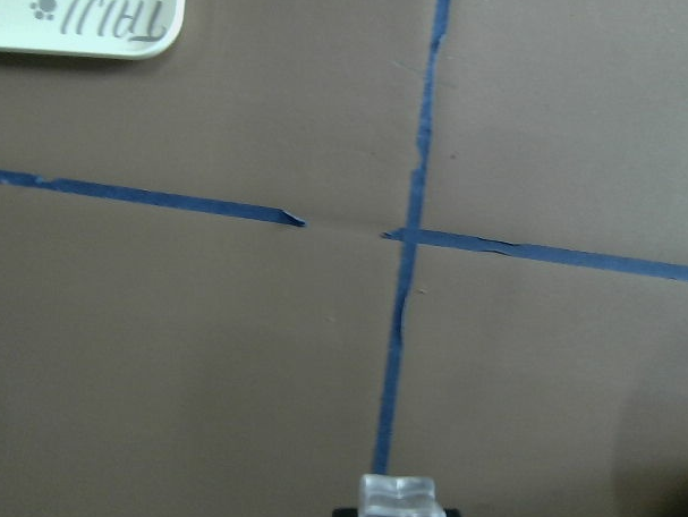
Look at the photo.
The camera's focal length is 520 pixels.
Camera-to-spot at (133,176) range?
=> 37.5 centimeters
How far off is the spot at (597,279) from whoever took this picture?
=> 34.5 centimeters
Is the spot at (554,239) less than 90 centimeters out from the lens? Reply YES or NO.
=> YES
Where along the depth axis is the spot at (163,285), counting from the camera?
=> 36.8 centimeters
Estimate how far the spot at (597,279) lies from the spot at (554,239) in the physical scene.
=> 3.8 centimeters
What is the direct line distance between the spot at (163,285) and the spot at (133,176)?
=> 8.1 centimeters
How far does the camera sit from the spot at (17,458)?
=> 36.8 centimeters
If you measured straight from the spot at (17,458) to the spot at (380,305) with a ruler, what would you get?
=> 27.5 centimeters
